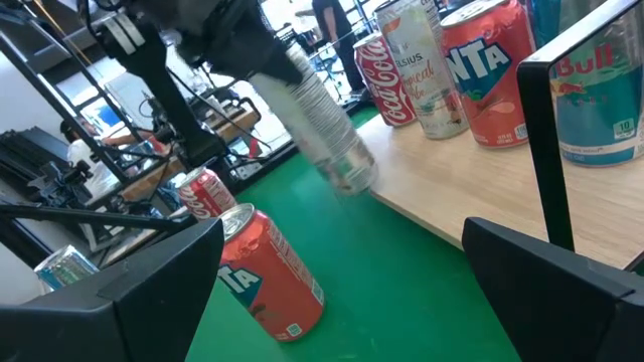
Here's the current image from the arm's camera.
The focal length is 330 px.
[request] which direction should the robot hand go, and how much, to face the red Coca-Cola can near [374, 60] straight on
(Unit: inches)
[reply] Right: 2.3 inches / up: 2.1 inches.
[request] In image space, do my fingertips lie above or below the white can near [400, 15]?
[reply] Below.
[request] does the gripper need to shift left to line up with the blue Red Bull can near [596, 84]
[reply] Nope.
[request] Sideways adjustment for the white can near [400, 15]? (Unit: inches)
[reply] Right: 2.6 inches.
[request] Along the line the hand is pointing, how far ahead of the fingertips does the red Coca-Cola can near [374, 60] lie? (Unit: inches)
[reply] Around 13.2 inches.
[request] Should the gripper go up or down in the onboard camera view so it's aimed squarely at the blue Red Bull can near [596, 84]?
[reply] Up.
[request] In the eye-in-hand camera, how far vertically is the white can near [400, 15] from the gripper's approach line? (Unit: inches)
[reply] Up: 3.7 inches.
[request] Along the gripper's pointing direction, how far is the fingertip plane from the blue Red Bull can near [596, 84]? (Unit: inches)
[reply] Around 4.3 inches.
